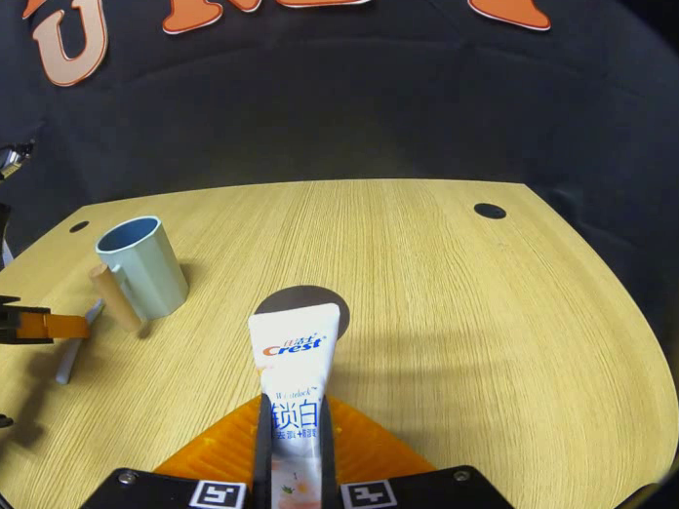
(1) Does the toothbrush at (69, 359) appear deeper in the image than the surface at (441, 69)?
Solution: no
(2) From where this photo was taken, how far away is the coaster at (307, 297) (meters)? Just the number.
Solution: 0.289
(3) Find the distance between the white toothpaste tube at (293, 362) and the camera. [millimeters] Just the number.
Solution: 141
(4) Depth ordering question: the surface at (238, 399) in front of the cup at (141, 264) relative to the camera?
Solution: yes
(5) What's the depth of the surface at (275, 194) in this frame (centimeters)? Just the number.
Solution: 50.8
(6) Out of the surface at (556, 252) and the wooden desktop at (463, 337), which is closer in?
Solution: wooden desktop at (463, 337)
